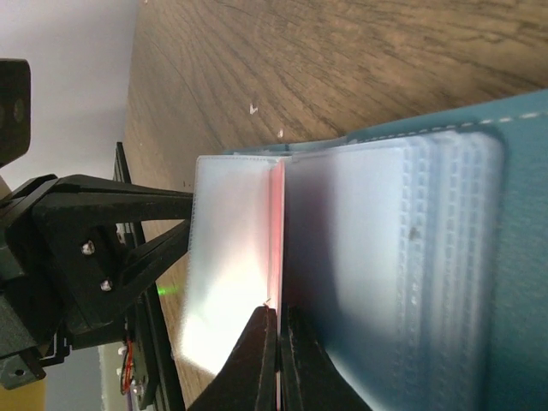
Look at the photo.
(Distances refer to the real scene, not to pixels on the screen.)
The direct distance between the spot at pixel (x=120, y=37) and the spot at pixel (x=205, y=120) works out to 37 cm.
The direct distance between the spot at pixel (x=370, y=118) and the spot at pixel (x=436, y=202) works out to 3 cm.
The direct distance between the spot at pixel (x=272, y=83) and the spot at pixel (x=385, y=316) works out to 10 cm.
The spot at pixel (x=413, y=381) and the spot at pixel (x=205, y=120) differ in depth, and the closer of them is the spot at pixel (x=413, y=381).
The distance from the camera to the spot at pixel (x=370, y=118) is 10 cm.
